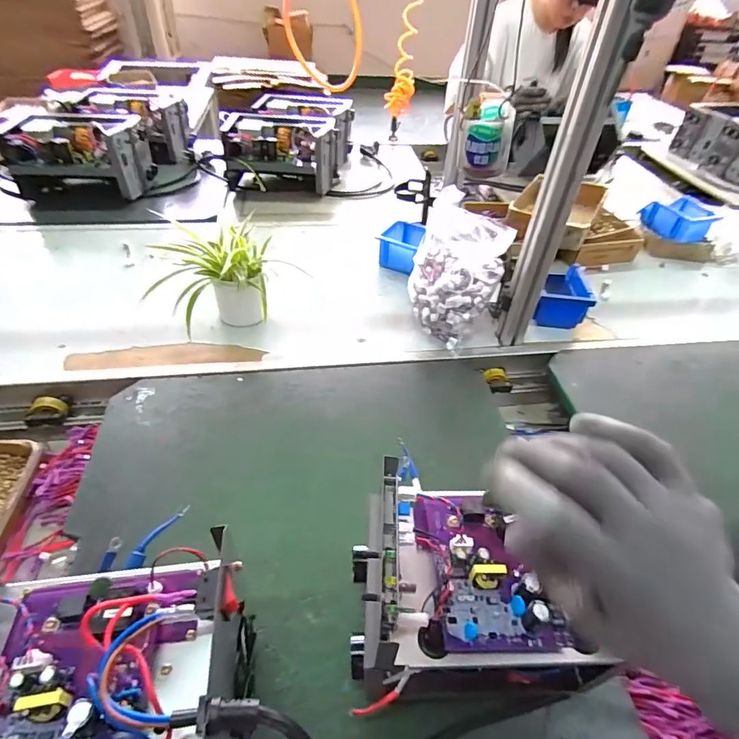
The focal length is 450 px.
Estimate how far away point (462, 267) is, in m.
0.738
